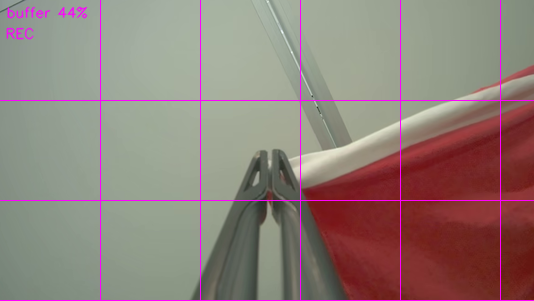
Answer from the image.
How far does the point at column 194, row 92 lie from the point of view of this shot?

18.6 in

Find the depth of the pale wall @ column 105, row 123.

18.0 in

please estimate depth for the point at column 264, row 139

19.5 in

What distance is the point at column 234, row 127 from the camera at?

19.2 in

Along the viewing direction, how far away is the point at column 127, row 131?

18.2 in

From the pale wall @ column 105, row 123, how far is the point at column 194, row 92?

7.8 in

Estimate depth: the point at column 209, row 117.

18.9 in

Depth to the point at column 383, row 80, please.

20.2 in

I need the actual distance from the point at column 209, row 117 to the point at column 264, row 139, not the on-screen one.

5.1 in

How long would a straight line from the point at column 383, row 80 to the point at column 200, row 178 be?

18.6 in

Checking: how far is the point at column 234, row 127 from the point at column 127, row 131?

8.9 in

